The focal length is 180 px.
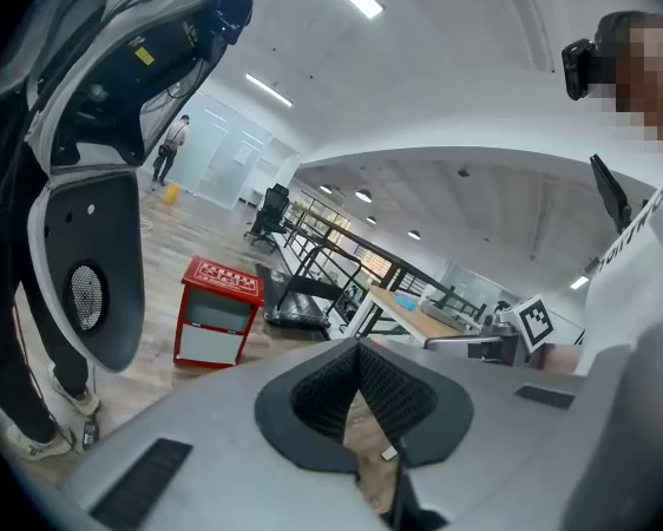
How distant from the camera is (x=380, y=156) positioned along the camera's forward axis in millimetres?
2192

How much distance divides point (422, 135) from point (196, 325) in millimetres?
2502

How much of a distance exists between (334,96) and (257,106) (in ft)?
7.13

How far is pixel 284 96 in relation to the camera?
9.468 feet

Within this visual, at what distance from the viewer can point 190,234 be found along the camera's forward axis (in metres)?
2.06

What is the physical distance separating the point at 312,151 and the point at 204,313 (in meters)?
5.20

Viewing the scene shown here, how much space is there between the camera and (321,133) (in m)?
4.40

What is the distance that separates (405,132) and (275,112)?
4.12 metres

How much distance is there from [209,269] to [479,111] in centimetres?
252.9

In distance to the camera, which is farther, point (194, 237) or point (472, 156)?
point (194, 237)

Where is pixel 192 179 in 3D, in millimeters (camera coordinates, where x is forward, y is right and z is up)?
(3766, -3616, 2085)

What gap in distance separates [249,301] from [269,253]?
250.6 centimetres

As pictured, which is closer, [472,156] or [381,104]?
[472,156]

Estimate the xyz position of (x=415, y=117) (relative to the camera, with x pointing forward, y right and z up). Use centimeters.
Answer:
(171.8, 105.5, 193.2)

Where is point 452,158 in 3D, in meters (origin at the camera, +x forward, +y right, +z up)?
(1.355, 1.188, 1.062)

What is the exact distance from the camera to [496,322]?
0.684 ft

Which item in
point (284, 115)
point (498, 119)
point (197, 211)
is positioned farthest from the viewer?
point (284, 115)

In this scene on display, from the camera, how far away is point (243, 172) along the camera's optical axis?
4.33m

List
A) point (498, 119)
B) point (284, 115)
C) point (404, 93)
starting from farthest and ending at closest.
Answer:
point (284, 115), point (404, 93), point (498, 119)

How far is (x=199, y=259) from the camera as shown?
30.00 inches

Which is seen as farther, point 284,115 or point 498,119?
point 284,115

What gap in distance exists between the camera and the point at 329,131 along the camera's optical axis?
4.16 metres

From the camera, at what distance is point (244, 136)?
3902 mm
